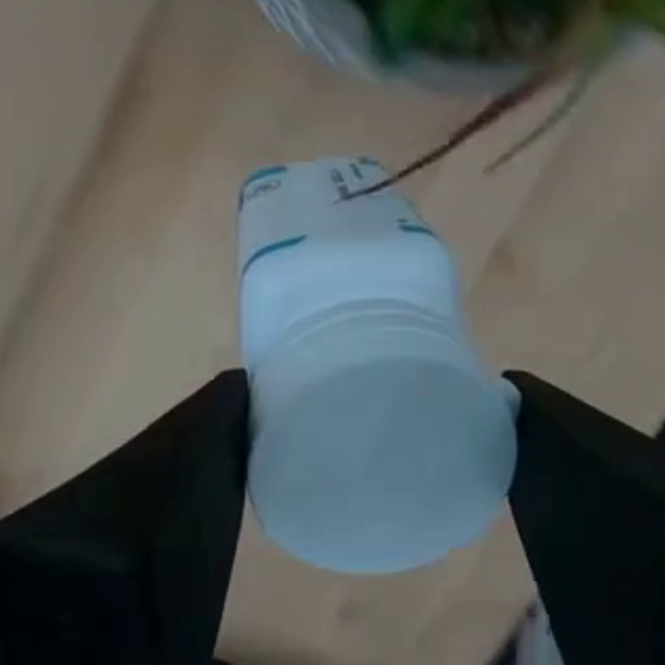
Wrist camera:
the white bottle seen at (382, 454) grip opening: 3.5 cm
the white bottle seen at (382, 454) depth estimate: 9.7 cm
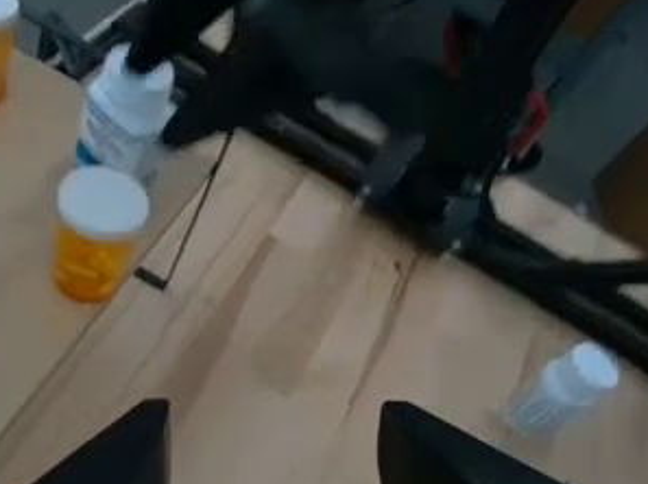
the white bottle seen at (577, 378) depth estimate: 57.2 cm
